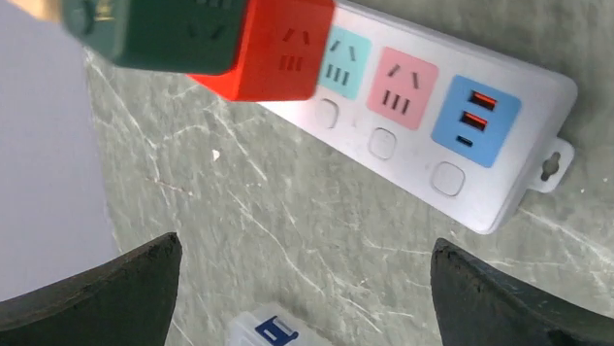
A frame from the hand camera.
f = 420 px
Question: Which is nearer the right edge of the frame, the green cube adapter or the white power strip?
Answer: the white power strip

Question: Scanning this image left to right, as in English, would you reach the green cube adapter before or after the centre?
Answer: before

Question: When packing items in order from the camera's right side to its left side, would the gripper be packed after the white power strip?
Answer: yes

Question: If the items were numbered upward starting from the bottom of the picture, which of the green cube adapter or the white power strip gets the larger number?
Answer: the green cube adapter

